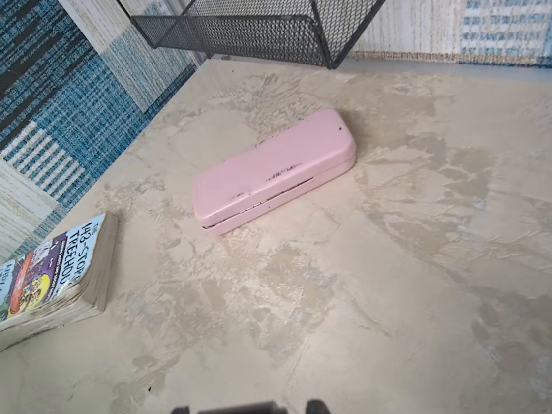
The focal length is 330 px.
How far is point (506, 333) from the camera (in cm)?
19.7
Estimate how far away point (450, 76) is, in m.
0.318
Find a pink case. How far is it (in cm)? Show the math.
Pixel: (309, 154)
Edge pixels: (195, 211), (349, 132)
Size in pixels = √((349 − 195)² + (211 − 132)²) = 173 px
Actual size ≈ 16.0 cm
Distance from the camera = focal length × actual size / size in pixels = 330 × 16.0 / 173 = 30.5 cm
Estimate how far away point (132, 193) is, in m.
0.460
